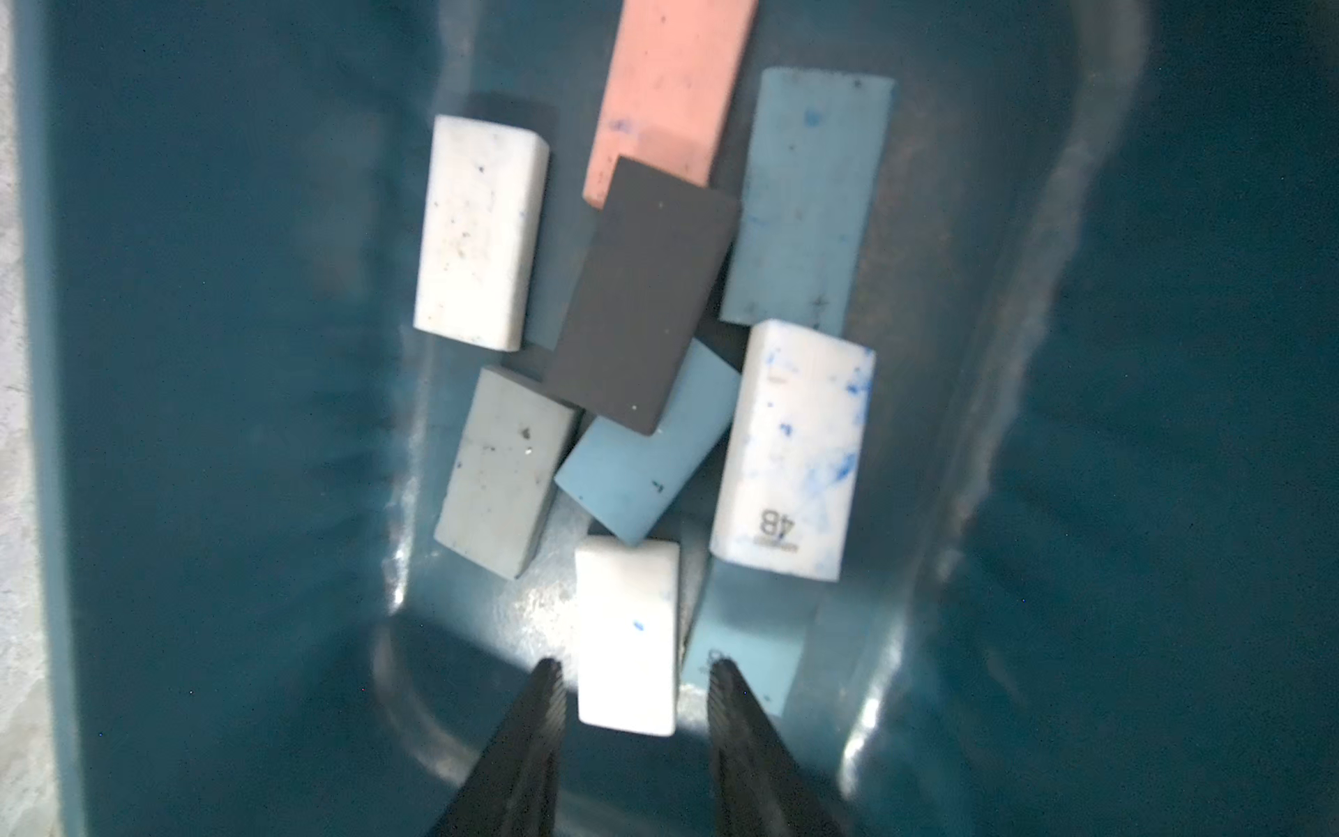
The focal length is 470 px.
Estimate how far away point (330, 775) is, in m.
0.12
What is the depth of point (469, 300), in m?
0.11
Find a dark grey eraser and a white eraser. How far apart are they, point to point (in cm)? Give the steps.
Dark grey eraser: pixel (667, 228), depth ≈ 8.8 cm
White eraser: pixel (490, 161), depth ≈ 10.1 cm
Gap across the image ≈ 4.1 cm
Depth gap = 10.1 − 8.8 = 1.3 cm
Total distance = √(gap across the image² + depth gap²) = √(4.1² + 1.3²) = 4.3 cm
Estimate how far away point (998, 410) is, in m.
0.10
